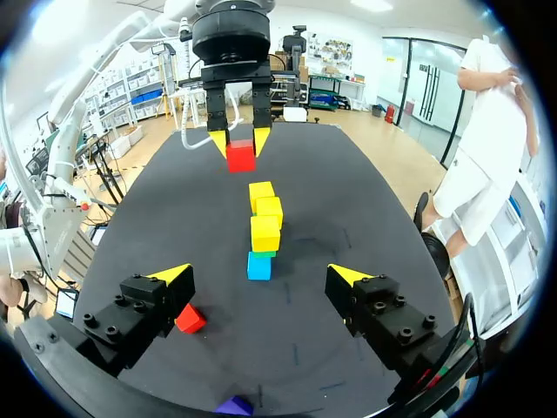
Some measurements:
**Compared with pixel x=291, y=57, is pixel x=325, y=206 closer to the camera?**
yes

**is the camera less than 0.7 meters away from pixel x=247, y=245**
yes

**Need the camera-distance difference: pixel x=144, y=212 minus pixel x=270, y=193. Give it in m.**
0.093 meters

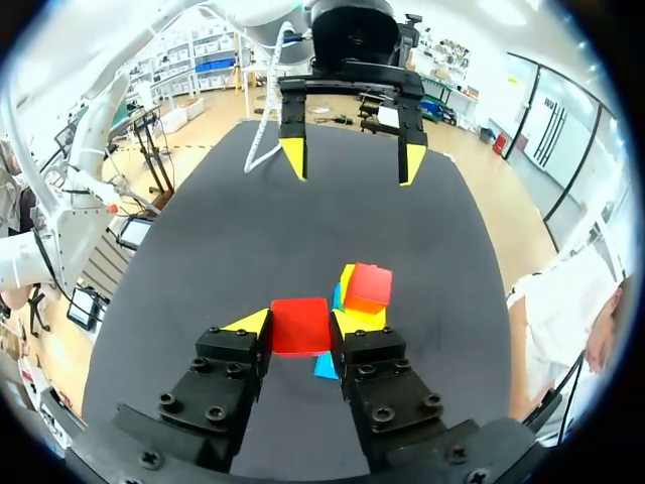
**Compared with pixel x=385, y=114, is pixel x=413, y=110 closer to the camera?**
yes

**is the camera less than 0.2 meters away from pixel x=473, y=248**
no

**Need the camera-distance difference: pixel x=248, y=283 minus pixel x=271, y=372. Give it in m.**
0.068 meters

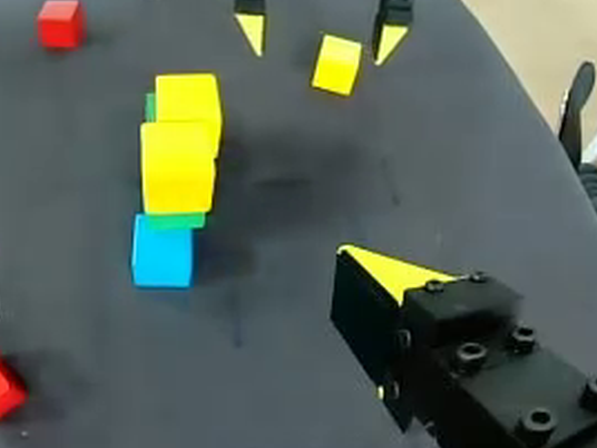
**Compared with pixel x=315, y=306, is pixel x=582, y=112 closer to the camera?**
no

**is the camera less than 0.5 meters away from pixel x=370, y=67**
yes

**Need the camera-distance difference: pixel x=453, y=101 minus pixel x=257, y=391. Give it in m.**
0.140 meters

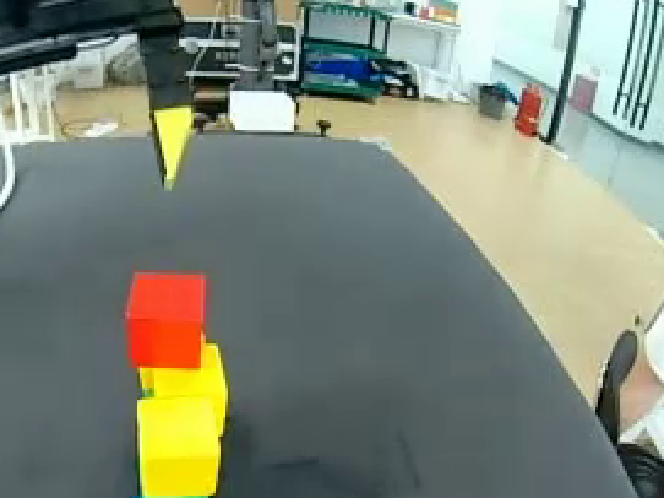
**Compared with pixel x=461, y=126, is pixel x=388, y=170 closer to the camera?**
yes

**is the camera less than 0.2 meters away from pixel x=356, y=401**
no

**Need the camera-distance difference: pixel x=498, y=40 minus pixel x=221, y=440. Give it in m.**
4.400 meters

